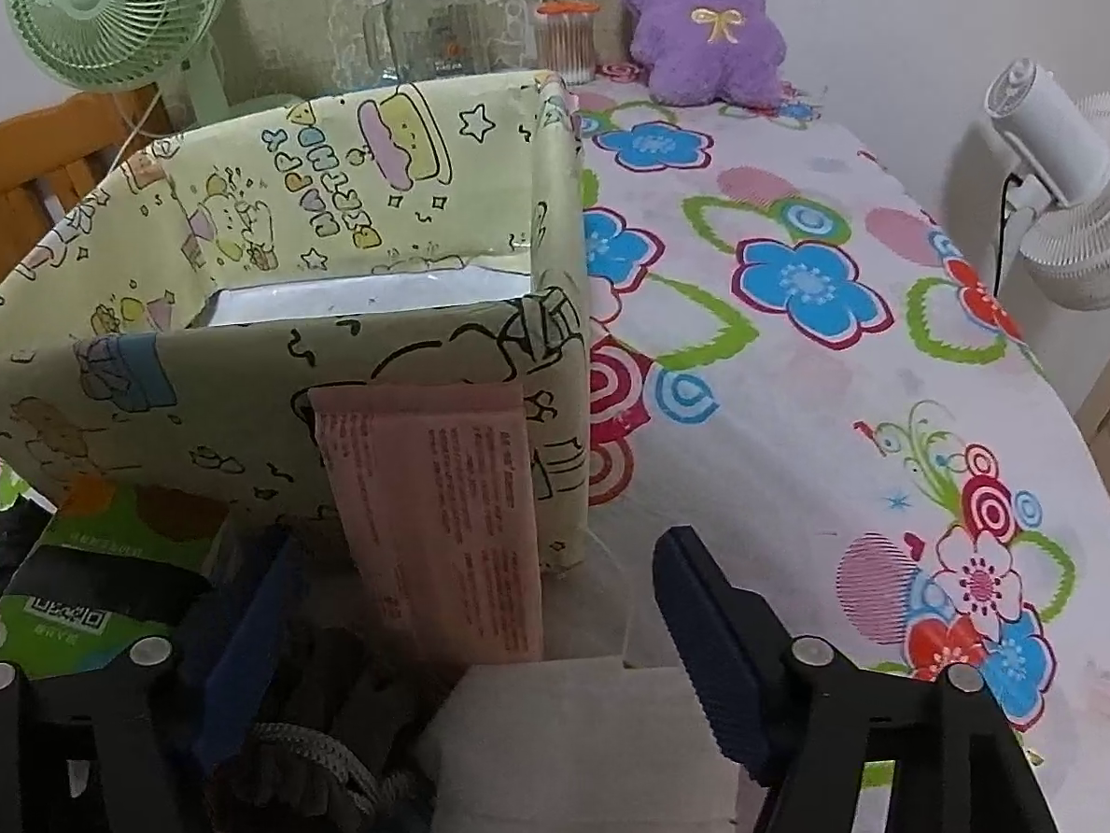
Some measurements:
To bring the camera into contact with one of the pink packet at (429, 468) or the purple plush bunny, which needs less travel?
The pink packet
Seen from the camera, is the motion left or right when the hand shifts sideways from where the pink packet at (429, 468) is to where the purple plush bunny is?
Right
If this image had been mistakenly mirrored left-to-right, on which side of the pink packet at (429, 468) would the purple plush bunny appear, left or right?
Left
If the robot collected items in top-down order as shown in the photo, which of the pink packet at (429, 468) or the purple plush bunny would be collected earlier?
The purple plush bunny
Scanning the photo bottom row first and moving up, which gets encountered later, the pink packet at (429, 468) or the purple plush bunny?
The purple plush bunny
